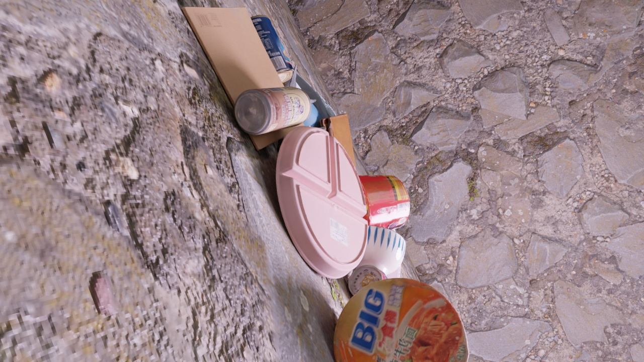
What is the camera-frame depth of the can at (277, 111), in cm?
63.3
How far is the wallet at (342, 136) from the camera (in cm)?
103.0
